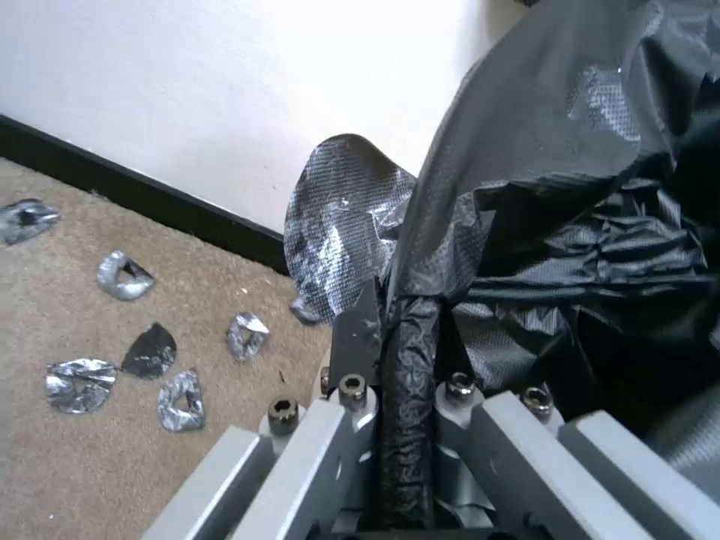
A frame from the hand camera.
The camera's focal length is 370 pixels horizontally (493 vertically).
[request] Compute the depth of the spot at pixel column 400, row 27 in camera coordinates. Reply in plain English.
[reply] From where the picture was taken, the spot at pixel column 400, row 27 is about 26.7 cm away.
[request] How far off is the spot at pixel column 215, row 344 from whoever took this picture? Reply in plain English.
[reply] The spot at pixel column 215, row 344 has a depth from the camera of 48.6 cm.
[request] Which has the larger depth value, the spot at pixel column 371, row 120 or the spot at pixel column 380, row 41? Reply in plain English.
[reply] In this photo, of the spot at pixel column 371, row 120 and the spot at pixel column 380, row 41, the more distant one is the spot at pixel column 371, row 120.
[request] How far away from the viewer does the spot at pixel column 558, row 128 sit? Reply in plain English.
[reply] Seen from the camera, the spot at pixel column 558, row 128 lies at a depth of 12.2 cm.
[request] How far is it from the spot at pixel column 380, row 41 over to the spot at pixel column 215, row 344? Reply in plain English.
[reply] The spot at pixel column 215, row 344 lies at a distance from the spot at pixel column 380, row 41 of about 36.1 cm.
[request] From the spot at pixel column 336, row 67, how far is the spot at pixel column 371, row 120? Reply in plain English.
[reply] The segment joining the spot at pixel column 336, row 67 and the spot at pixel column 371, row 120 has a length of 4.6 cm.
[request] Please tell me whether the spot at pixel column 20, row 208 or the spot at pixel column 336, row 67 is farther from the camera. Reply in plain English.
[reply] For the spot at pixel column 20, row 208 versus the spot at pixel column 336, row 67, the deeper object is the spot at pixel column 20, row 208.
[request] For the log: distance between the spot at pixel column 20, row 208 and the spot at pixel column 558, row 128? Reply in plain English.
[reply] In the real scene, the spot at pixel column 20, row 208 and the spot at pixel column 558, row 128 are separated by 63.0 cm, point to point.
